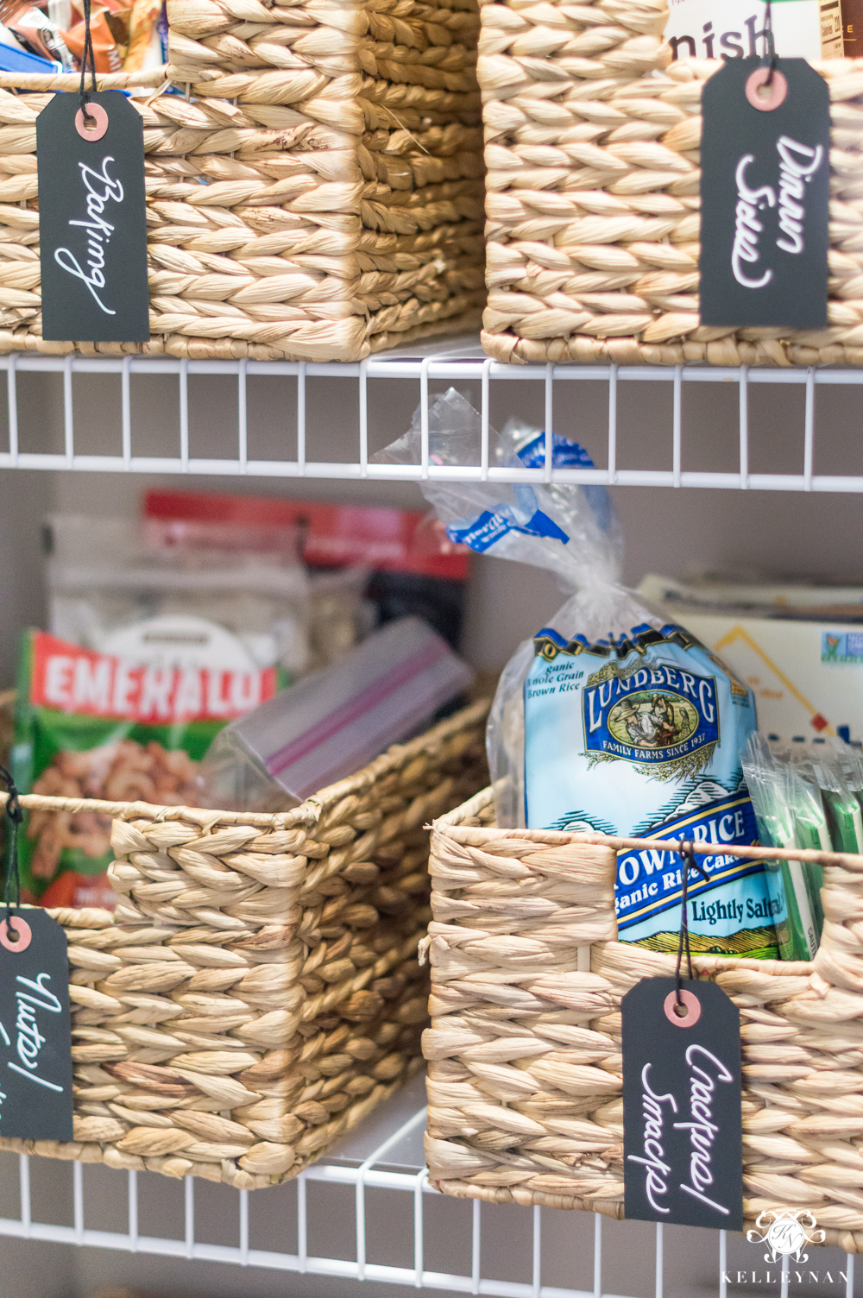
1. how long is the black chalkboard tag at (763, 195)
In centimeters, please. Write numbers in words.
Twelve centimetres
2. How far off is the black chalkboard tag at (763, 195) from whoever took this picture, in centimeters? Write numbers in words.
Ninety-two centimetres
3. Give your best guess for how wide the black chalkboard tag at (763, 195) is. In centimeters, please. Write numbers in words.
Six centimetres
